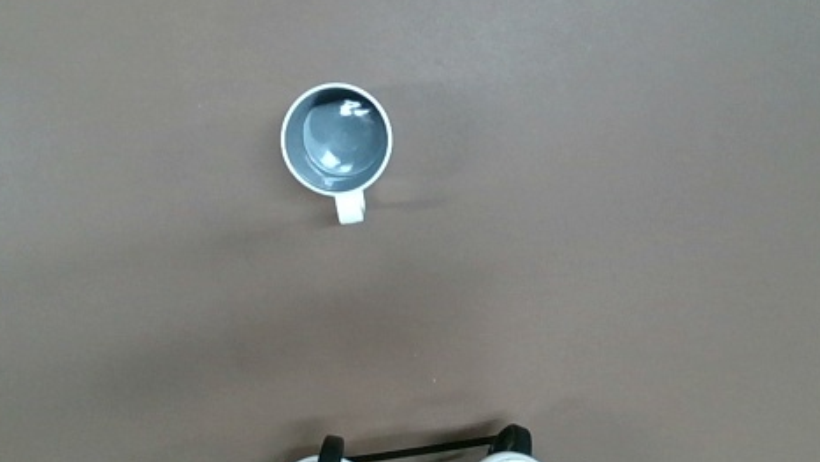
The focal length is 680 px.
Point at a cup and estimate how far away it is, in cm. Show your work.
Position in the image: (334, 129)
Endpoints: (304, 183), (381, 108)
Span in pixels = √((381 - 304)² + (183 - 108)²) = 107 px
Real span ≈ 8.8 cm
Depth = focal length · real span / span in pixels = 680 · 8.8 / 107 = 55.9 cm
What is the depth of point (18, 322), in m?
0.62
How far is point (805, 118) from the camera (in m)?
0.59
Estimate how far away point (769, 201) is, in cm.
60.3
